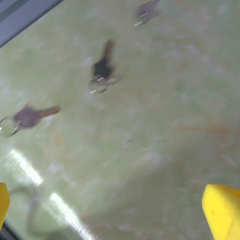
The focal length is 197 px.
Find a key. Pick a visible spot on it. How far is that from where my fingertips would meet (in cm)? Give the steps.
Where the fingertips would meet: pixel (105, 181), depth ≈ 9.5 cm
Key: pixel (28, 117), depth ≈ 23.6 cm
Ahead = object depth − fingertip depth = 23.6 − 9.5 = 14.1 cm
Right of the fingertips ≈ -9.1 cm
Down from the fingertips ≈ -3.2 cm
Total distance = √(ahead² + right² + down²) = √(14.1² + (-9.1)² + (-3.2)²) = 17.1 cm
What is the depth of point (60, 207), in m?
0.243
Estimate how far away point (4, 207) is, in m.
0.092
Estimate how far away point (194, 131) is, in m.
0.260
